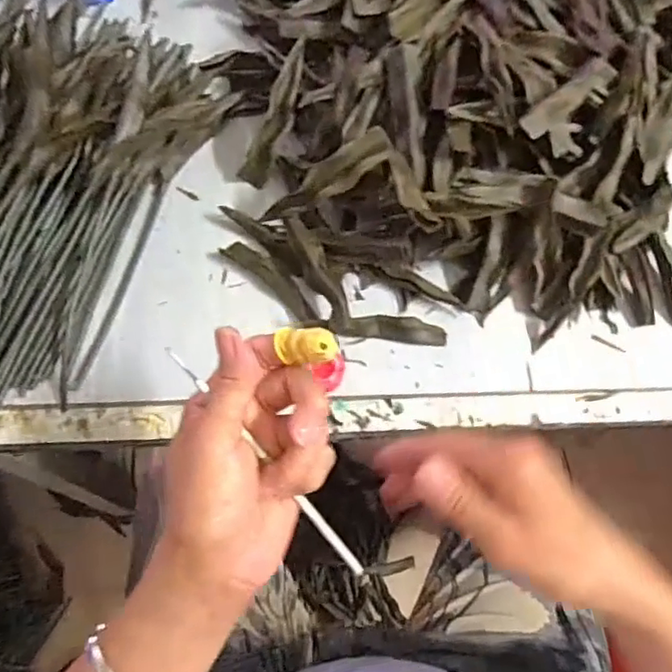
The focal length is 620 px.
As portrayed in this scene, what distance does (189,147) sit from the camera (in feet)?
1.67

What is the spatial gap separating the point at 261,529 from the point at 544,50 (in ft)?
1.26

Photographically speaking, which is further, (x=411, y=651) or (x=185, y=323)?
(x=411, y=651)

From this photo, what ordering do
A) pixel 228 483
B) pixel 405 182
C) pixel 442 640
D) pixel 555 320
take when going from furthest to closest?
pixel 442 640, pixel 555 320, pixel 405 182, pixel 228 483

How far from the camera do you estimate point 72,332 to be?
447 mm

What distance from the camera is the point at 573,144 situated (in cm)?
45.3

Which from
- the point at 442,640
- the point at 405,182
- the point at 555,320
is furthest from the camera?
the point at 442,640

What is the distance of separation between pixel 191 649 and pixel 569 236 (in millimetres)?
380

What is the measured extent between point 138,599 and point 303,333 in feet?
0.50

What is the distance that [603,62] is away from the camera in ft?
1.47

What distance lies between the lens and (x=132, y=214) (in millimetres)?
491

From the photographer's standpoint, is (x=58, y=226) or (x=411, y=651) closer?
(x=58, y=226)

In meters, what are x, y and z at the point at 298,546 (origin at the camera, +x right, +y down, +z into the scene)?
(-0.063, 0.359, 1.037)

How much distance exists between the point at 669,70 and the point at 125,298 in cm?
47.0

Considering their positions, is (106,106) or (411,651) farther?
(411,651)

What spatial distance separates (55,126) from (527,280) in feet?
1.16

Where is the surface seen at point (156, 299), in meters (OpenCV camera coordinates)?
(-0.132, -0.026, 0.464)

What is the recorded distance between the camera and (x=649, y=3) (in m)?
0.49

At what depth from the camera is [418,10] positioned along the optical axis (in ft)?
1.54

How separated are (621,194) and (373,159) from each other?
0.22 meters

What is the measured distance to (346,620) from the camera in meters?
0.99

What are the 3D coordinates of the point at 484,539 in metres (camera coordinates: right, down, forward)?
(0.074, 0.102, 0.300)

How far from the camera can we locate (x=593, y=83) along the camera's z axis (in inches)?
17.49
